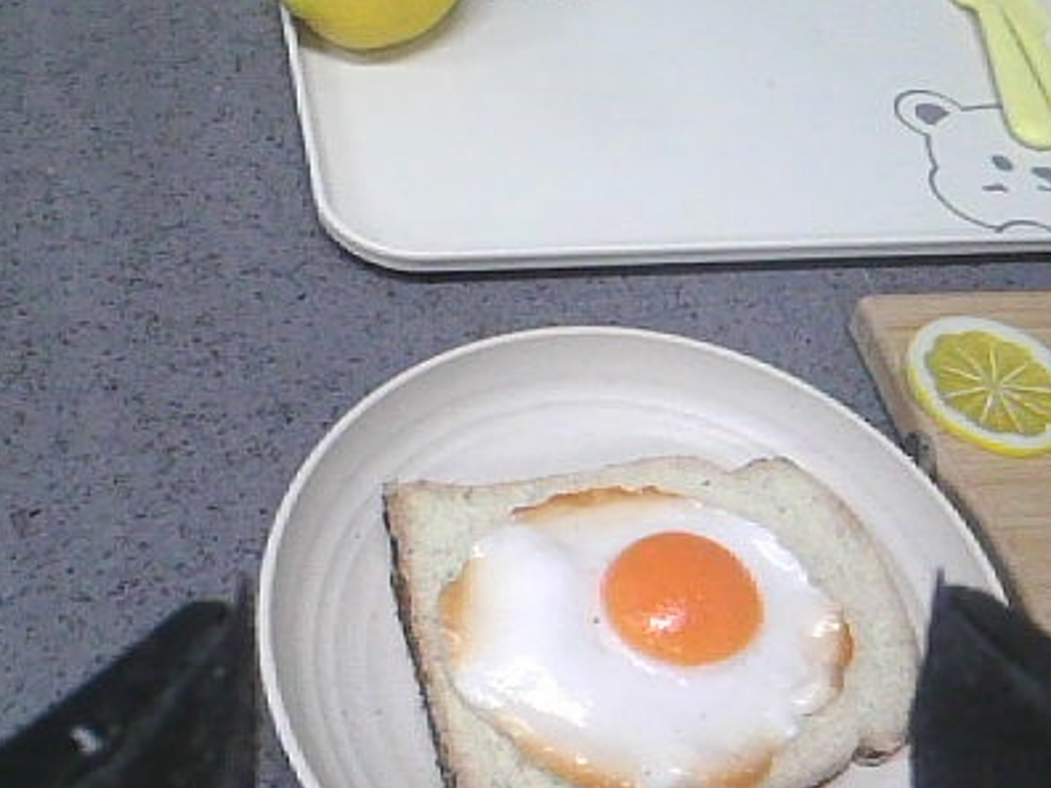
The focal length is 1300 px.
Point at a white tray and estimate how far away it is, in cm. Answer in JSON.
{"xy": [704, 72], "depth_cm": 55.4}
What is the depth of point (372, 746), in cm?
31.6
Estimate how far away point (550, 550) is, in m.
0.340
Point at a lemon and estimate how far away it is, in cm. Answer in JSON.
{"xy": [993, 386], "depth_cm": 43.0}
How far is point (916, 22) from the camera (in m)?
0.617
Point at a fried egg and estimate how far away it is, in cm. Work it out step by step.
Position in the image: (635, 632)
Edge pixels: (507, 522), (774, 754)
Size in pixels = sqrt((774 - 507)^2 + (754 - 522)^2) = 354 px
Real size: about 8.9 cm
Distance from the camera = focal length * real size / size in pixels = 1300 * 8.9 / 354 = 32.7 cm
